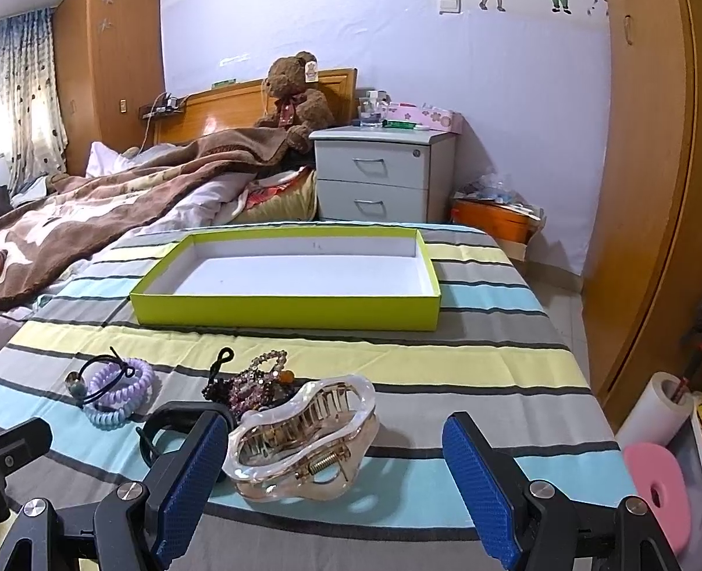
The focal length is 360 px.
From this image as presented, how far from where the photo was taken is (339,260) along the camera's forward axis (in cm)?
40.3

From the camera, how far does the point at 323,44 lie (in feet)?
4.662

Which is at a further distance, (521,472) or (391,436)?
(391,436)

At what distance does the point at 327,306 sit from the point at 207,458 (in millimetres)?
199

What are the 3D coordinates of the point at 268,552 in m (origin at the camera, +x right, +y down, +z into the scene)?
(-0.039, 0.126, 0.133)

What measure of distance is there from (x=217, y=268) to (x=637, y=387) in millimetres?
886

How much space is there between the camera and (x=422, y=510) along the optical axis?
0.154 m

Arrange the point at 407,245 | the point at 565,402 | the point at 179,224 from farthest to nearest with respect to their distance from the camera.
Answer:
the point at 179,224, the point at 407,245, the point at 565,402

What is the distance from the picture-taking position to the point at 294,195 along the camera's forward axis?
115.7 centimetres

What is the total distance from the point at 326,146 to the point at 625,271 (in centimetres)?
96.1

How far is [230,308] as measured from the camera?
0.284m

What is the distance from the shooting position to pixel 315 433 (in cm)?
18.4

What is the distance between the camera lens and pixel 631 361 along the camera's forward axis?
0.604 m

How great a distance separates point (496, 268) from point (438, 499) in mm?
294

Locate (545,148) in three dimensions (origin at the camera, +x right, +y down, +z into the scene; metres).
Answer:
(0.772, -0.563, 1.201)

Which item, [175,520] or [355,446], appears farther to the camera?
[355,446]

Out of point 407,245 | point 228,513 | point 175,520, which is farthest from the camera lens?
point 407,245

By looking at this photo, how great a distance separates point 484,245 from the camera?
1.465 ft

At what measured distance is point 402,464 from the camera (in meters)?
0.180

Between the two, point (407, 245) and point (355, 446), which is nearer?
point (355, 446)

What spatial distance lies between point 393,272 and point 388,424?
198 mm

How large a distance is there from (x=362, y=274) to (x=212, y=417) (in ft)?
0.936

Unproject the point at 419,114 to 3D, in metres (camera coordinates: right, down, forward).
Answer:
(0.259, -0.649, 1.229)
